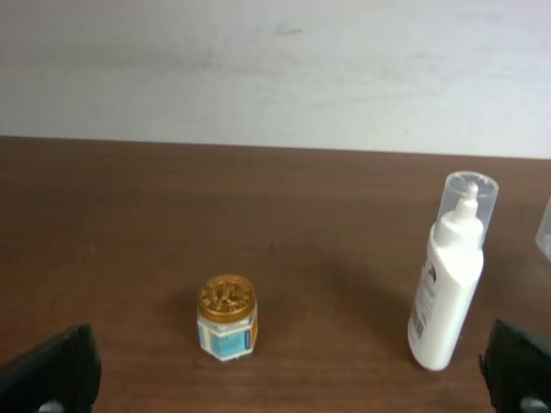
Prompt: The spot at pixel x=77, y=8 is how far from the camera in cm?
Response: Roughly 56.6 cm from the viewpoint.

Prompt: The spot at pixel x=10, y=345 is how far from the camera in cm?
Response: Roughly 31.1 cm from the viewpoint.

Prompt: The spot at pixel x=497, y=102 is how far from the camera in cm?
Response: Roughly 57.2 cm from the viewpoint.

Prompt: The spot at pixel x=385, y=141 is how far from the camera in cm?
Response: Roughly 62.3 cm from the viewpoint.

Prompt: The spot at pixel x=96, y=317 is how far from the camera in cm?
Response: Roughly 33.3 cm from the viewpoint.

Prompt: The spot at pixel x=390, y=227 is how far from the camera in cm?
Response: Roughly 44.1 cm from the viewpoint.

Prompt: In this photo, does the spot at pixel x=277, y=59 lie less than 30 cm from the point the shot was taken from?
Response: No

